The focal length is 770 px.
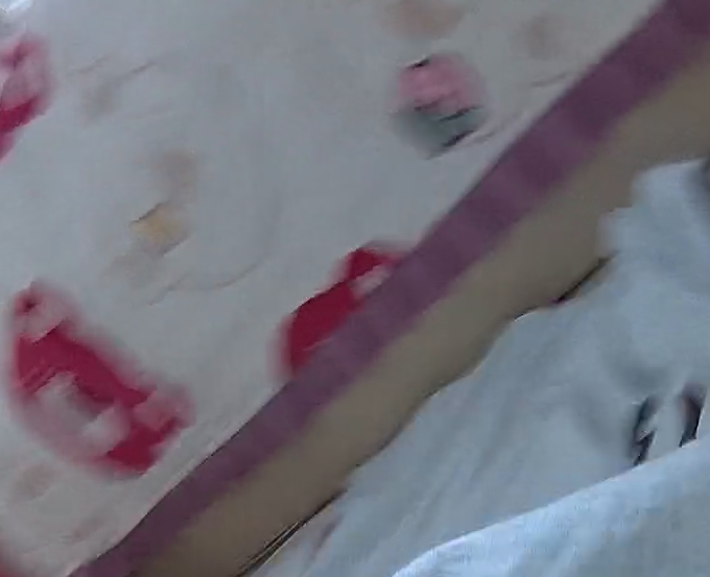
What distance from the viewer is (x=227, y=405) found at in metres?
0.784

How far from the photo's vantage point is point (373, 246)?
67.1 cm

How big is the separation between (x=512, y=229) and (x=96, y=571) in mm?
662

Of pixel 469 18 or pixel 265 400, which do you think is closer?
pixel 469 18

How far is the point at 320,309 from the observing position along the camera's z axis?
0.712 meters

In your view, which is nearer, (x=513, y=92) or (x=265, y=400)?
(x=513, y=92)

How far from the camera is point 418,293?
2.240ft

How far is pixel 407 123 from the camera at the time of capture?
2.016 feet

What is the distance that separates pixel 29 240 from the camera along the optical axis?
29.68 inches

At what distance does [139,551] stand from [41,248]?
41.1cm

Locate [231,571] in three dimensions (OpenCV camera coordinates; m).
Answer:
(-0.151, 0.353, 0.919)

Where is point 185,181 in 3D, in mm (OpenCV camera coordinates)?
(-148, -99, 684)

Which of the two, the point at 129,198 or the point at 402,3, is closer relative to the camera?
the point at 402,3

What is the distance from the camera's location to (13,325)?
0.804 m

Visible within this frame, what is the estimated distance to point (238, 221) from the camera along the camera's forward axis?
2.263 feet

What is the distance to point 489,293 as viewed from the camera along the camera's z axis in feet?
2.191

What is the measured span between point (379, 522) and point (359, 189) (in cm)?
28.3

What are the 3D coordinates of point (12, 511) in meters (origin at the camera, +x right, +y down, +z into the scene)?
(-0.446, 0.284, 0.914)

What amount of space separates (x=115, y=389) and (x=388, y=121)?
42.2 centimetres

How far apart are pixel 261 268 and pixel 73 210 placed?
197 millimetres

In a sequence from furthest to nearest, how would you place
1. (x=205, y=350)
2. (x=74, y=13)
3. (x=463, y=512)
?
(x=205, y=350) > (x=74, y=13) > (x=463, y=512)

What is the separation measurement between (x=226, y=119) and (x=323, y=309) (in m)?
0.192

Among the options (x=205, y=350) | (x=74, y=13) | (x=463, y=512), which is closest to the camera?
(x=463, y=512)
